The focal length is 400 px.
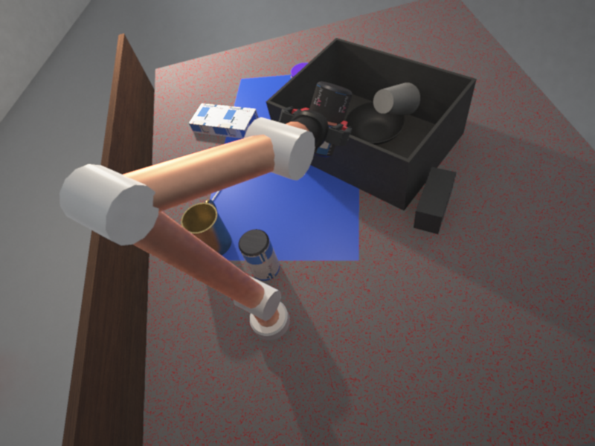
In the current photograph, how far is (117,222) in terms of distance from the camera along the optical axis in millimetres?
365

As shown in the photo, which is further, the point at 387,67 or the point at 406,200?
the point at 387,67

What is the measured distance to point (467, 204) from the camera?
945mm

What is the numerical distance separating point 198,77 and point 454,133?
89.0cm

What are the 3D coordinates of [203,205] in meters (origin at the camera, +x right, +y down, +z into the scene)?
(-0.218, -0.040, 0.933)

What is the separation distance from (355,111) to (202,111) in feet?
1.526

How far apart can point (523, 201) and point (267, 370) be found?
2.245 ft

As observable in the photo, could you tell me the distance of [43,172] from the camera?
8.001ft

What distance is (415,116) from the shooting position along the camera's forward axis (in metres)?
1.126

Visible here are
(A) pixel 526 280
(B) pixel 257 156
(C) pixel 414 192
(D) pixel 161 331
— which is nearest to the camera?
(B) pixel 257 156

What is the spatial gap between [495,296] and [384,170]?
1.131 ft

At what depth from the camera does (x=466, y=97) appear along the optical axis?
93.8 cm

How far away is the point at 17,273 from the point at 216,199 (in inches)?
61.43

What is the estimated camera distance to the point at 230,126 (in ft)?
3.856

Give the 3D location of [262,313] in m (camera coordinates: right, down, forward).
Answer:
(-0.062, 0.161, 0.718)

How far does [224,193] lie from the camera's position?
108.4 cm

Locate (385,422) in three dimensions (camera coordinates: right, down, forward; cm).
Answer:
(15.7, 35.5, 71.8)

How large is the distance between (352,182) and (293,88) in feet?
0.966

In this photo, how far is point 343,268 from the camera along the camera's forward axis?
0.902m

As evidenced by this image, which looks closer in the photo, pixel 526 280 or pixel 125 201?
pixel 125 201

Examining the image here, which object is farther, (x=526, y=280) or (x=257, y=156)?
(x=526, y=280)

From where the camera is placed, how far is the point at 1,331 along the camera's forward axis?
6.076ft

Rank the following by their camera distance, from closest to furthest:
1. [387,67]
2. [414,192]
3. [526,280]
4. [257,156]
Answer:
[257,156], [526,280], [414,192], [387,67]
